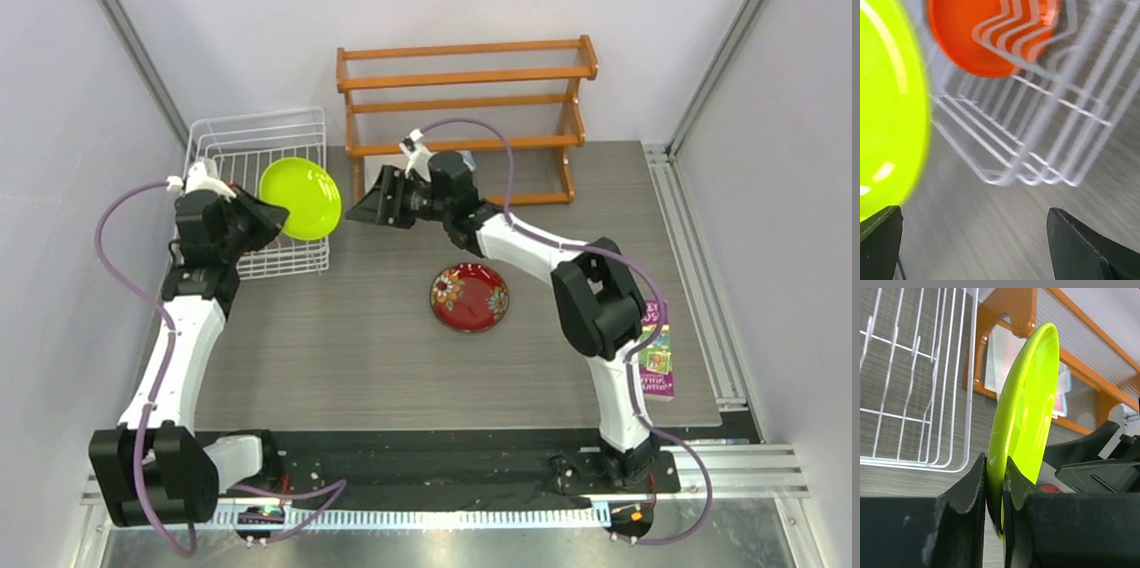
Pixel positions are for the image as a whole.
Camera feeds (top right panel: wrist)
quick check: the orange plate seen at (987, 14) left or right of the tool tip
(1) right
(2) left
1
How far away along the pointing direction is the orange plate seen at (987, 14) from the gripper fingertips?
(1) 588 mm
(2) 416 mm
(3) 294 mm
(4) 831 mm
3
